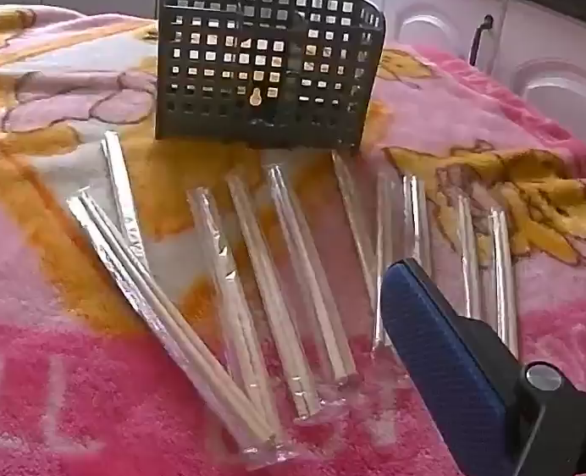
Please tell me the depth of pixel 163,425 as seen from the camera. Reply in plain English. About 0.199 m from the camera.
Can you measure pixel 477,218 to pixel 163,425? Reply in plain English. Just about 0.278 m.
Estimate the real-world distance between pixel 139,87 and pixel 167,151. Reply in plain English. Close to 0.135 m.
